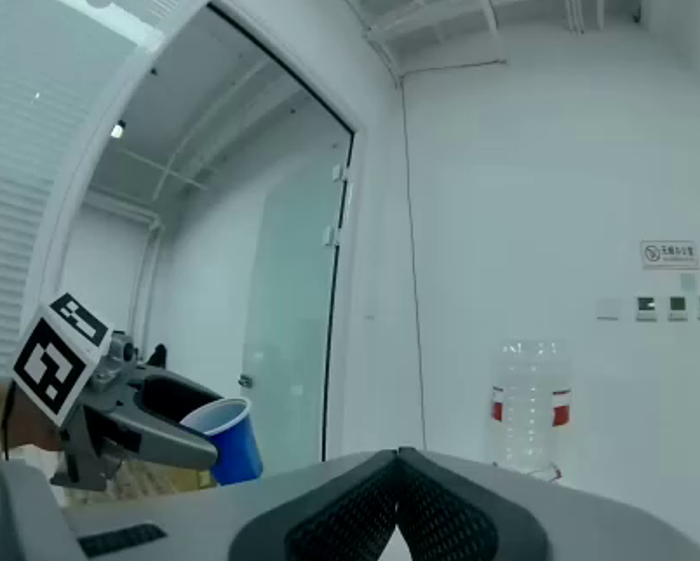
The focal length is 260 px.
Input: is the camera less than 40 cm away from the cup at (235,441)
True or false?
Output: True
